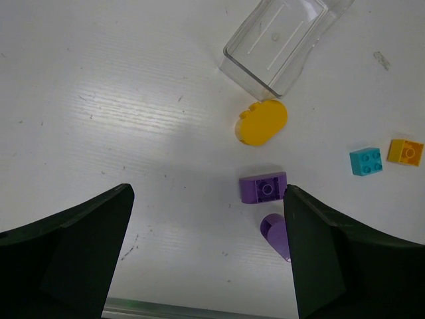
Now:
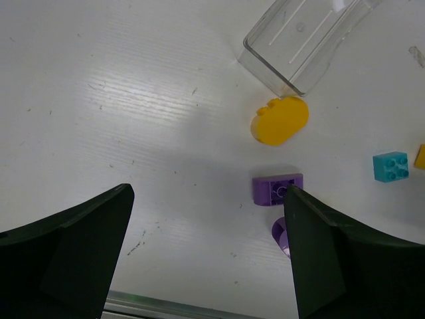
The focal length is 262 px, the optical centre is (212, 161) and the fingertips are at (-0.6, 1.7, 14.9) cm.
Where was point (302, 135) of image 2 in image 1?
[283, 135]
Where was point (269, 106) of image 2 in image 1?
[251, 110]
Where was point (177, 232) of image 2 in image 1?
[170, 234]
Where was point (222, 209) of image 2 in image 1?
[212, 209]
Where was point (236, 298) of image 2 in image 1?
[230, 297]
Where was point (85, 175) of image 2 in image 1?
[77, 182]
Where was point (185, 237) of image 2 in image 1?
[178, 239]
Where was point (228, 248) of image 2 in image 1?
[220, 247]
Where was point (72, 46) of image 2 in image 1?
[62, 60]
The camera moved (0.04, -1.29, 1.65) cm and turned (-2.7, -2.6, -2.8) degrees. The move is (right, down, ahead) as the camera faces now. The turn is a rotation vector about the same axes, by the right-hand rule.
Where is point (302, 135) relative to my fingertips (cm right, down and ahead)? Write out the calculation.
In image 1: (283, 135)
Lens distortion: small
Without the rotation = (283, 135) rotated by (2.7, 2.6, 2.8) degrees = (298, 126)
Parallax in y = 126 - 135 = -9 px, too small to triangulate
Depth ≈ 32.2 cm
Right of the camera = (x - centre x) * depth / focal length = (302 - 212) * 32.2 / 262 = 11.1 cm
Down from the camera = (y - centre y) * depth / focal length = (135 - 161) * 32.2 / 262 = -3.2 cm
Offset = (right, down, depth) - fingertips = (11.1, -3.2, 32.2) - (-0.6, 1.7, 14.9) = (11.7, -4.9, 17.3) cm
Between the fingers? no
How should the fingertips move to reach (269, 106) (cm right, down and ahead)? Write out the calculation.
In image 1: (251, 110)
Lens distortion: small
Without the rotation = (251, 110) rotated by (2.7, 2.6, 2.8) degrees = (267, 99)
Parallax in y = 99 - 106 = -7 px, too small to triangulate
Depth ≈ 29.8 cm
Right of the camera = (x - centre x) * depth / focal length = (269 - 212) * 29.8 / 262 = 6.5 cm
Down from the camera = (y - centre y) * depth / focal length = (106 - 161) * 29.8 / 262 = -6.3 cm
Offset = (right, down, depth) - fingertips = (6.5, -6.3, 29.8) - (-0.6, 1.7, 14.9) = (7.1, -8.0, 14.9) cm
Between the fingers? no
